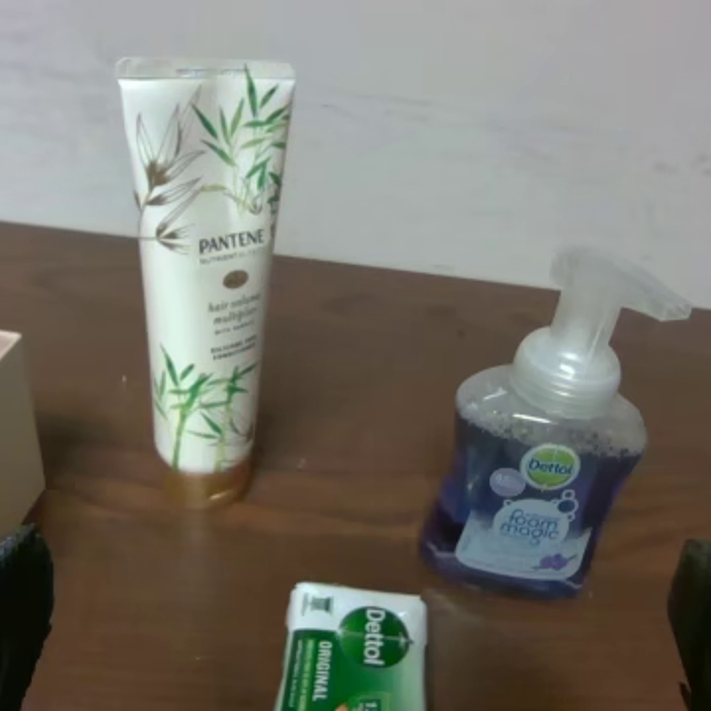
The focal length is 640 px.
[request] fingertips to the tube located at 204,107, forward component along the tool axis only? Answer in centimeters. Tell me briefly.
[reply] 18.5 centimeters along the approach axis.
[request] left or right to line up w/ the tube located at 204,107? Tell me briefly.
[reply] I'd say left.
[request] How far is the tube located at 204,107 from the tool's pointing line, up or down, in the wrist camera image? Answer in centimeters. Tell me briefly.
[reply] Just 5.5 centimeters up.
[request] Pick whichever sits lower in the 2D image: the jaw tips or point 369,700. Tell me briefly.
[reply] In the 2D image, point 369,700 appears lower than the jaw tips.
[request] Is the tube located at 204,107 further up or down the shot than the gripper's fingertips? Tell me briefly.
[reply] The tube located at 204,107 is further up in the shot.
